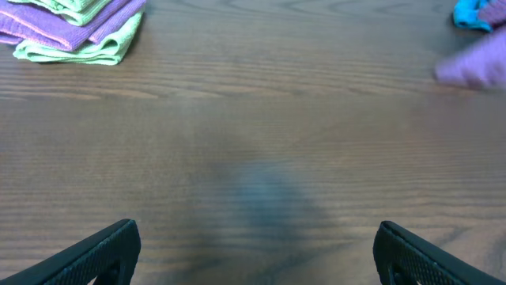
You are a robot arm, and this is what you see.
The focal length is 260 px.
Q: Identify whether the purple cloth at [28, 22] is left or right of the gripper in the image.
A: left
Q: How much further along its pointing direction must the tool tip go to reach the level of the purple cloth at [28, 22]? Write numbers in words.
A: twenty-four centimetres
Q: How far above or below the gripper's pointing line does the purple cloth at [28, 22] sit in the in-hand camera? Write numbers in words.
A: up seven centimetres
